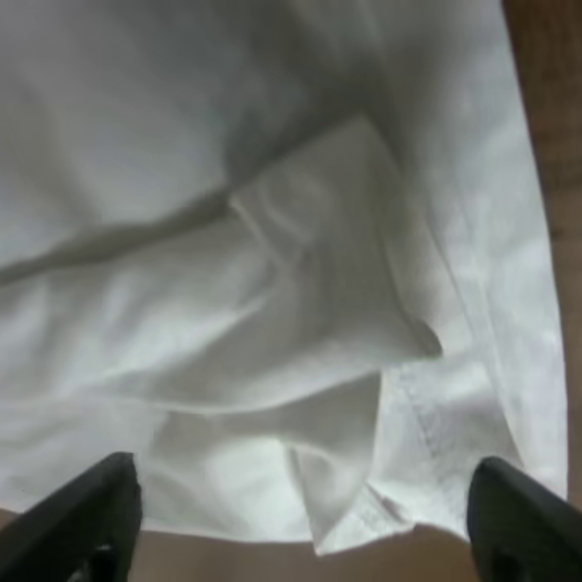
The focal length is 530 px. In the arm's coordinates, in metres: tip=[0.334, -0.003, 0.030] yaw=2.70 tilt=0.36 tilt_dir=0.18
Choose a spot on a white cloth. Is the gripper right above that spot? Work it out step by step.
White cloth: at (55, 316)
Where the gripper would land: (335, 390)
Gap right in the picture ≈ -0.073 m
Gap up in the picture ≈ 0.001 m
Picture right, in the arm's axes = (cos(yaw), sin(yaw)) = (cos(2.70), sin(2.70)) = (-0.904, 0.427)
Picture up, in the arm's axes = (-sin(yaw), cos(yaw)) = (-0.427, -0.904)
Move = gap right × picture right + gap up × picture up = -0.073 × (-0.904, 0.427) + 0.001 × (-0.427, -0.904) = (0.066, -0.032) m
New position = tip + move = (0.334, -0.003) + (0.066, -0.032) = (0.400, -0.035) m
Length of the move = √(0.066² + (-0.032)²) = 0.073 m
Lined up (within 0.02 m)? 0.073 ≥ 0.02, so no
